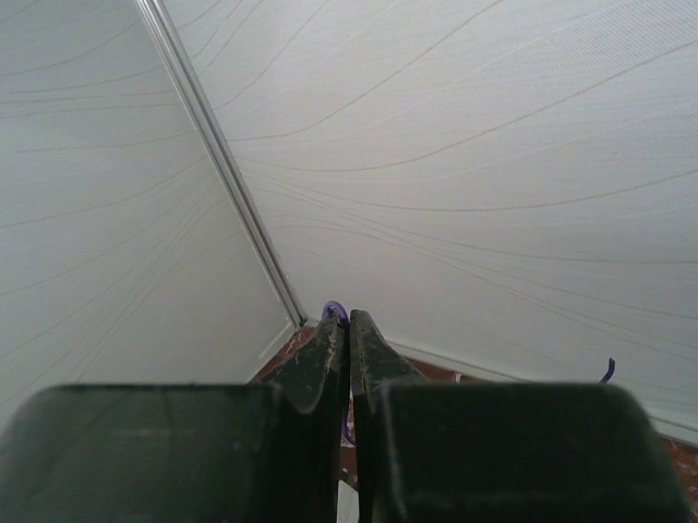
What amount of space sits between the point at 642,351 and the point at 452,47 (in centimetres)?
45.3

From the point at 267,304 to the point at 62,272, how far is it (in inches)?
17.06

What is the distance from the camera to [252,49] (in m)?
0.646

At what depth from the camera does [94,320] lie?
0.719 meters

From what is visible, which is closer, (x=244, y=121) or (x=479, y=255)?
(x=479, y=255)

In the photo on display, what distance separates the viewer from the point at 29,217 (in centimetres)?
62.9

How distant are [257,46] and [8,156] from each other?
1.278 ft

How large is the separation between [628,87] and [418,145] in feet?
0.796

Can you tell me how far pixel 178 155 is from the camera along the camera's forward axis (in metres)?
0.794

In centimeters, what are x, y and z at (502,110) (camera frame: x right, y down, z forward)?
(16.8, -17.2, 47.4)

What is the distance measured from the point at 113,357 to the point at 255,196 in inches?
15.77

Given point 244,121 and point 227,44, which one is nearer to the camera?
point 227,44

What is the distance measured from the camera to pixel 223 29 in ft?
2.164

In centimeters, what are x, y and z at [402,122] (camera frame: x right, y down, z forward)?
(6.7, -18.7, 56.0)

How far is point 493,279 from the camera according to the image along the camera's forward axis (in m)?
0.628

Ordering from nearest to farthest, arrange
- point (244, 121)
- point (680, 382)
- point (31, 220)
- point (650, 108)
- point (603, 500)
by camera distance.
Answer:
1. point (603, 500)
2. point (650, 108)
3. point (680, 382)
4. point (31, 220)
5. point (244, 121)

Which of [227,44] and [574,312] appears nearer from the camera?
[574,312]

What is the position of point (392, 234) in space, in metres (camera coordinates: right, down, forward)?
(0.066, -0.049, 0.702)

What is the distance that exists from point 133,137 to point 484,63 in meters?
0.584

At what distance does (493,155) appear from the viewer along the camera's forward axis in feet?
1.676

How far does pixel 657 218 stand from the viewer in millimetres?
444

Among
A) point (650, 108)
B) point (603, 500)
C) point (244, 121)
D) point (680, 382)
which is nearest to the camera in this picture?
point (603, 500)

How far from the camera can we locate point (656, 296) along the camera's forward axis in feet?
1.627
